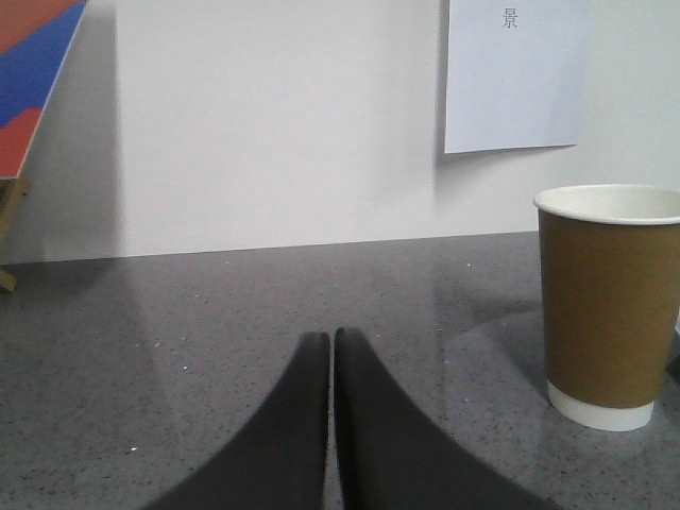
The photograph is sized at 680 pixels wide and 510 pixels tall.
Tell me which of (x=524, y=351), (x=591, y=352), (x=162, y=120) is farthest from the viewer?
(x=162, y=120)

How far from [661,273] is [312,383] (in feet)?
0.820

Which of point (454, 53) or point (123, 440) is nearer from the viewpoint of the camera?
point (123, 440)

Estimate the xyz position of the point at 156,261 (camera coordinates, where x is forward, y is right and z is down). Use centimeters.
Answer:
(66.4, -21.2, 3.4)

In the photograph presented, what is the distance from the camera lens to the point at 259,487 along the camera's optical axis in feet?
0.206

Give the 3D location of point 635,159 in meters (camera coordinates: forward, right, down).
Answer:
(0.699, 0.413, -0.100)

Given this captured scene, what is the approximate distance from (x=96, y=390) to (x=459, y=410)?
24.9 centimetres

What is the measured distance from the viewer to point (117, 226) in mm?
687

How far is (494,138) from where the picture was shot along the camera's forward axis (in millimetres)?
656

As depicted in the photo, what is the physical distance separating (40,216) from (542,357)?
609mm

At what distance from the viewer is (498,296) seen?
19.60 inches

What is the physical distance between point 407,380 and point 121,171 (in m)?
0.475

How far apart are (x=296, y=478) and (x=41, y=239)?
2.363 ft

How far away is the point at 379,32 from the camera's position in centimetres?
64.3

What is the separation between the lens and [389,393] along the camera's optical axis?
0.287 feet

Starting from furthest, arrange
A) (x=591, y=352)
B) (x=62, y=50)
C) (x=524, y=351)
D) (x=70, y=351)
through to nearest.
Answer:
(x=62, y=50) → (x=70, y=351) → (x=524, y=351) → (x=591, y=352)

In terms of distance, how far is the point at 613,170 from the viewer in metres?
0.701

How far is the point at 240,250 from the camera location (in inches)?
27.34

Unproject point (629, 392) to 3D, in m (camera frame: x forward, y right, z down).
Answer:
(0.293, 0.170, 0.088)

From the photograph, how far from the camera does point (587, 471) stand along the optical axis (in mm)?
270

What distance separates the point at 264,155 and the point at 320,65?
13.3 centimetres

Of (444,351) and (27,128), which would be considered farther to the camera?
(27,128)

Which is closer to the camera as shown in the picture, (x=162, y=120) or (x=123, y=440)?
(x=123, y=440)
